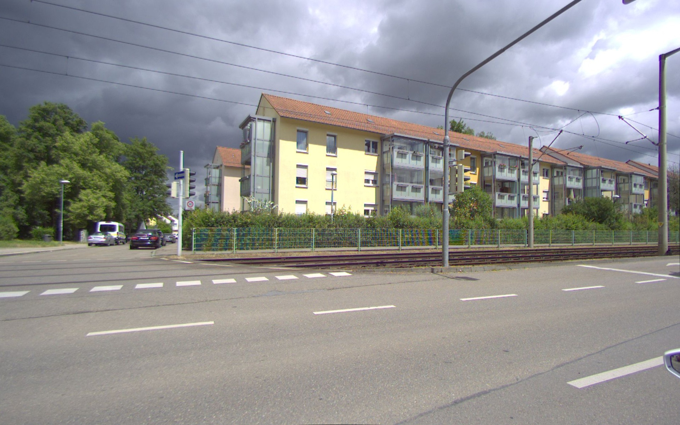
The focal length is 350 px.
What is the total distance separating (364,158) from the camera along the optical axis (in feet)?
96.5

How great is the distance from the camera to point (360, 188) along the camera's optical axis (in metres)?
29.3

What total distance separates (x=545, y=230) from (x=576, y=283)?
58.3 feet

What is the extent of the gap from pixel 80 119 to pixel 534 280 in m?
61.5

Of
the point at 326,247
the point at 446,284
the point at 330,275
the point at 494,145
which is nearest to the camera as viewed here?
the point at 446,284

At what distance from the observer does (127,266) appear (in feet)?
32.7

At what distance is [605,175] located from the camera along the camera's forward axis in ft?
152

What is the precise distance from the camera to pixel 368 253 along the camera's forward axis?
1625 cm

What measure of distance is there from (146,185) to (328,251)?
213 feet

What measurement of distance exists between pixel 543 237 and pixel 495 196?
833 centimetres

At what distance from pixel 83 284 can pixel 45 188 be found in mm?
44727

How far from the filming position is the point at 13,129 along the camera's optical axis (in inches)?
2020

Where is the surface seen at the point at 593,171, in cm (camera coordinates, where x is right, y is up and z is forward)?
(3020, 501, 4192)

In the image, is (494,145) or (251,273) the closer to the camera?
(251,273)

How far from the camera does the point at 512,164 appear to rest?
118 ft

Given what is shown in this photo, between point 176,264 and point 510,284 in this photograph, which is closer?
point 510,284

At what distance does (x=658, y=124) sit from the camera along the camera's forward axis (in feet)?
56.1

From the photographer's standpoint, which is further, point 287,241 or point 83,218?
point 83,218

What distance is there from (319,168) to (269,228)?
34.6ft

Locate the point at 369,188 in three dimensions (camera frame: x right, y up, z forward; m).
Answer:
(2.30, 2.13, 29.71)

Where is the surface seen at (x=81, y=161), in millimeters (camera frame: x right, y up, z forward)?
(-33405, 6578, 44604)

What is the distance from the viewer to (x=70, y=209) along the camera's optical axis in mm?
42539

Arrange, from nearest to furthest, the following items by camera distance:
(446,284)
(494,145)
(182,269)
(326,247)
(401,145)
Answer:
(446,284), (182,269), (326,247), (401,145), (494,145)
